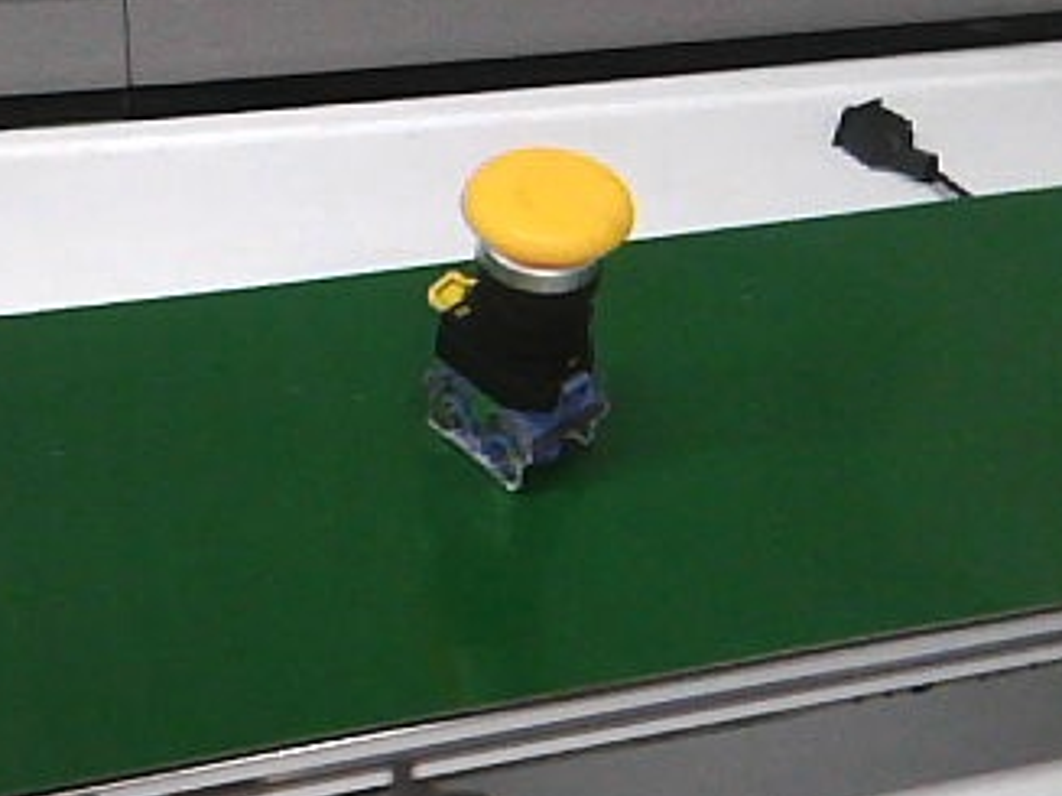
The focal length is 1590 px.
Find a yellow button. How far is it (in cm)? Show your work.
Position in the image: (540, 206)
Edges: (466, 209), (631, 209)
Size in the image = 631 − 466 = 165 px
Physical size ≈ 3.5 cm
Depth = focal length × physical size / size in the image = 1590 × 3.5 / 165 = 33.7 cm
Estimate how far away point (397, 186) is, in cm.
58.1
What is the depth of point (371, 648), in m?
0.35
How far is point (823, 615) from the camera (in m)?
0.37
